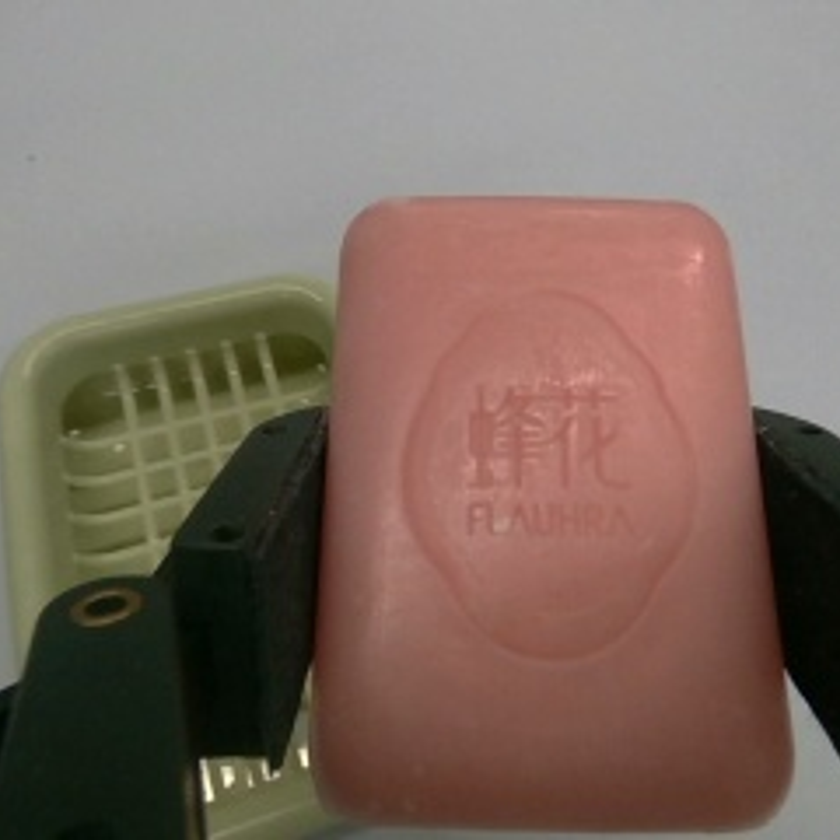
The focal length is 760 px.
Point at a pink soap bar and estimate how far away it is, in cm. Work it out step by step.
Pixel: (547, 680)
Edge pixels: (327, 514), (761, 514)
Size in pixels = 761 − 327 = 434 px
Real size ≈ 4.4 cm
Depth = focal length × real size ÷ size in pixels = 760 × 4.4 ÷ 434 = 7.7 cm
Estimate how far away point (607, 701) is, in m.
0.070
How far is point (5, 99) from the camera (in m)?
0.248
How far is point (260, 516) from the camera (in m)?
0.068
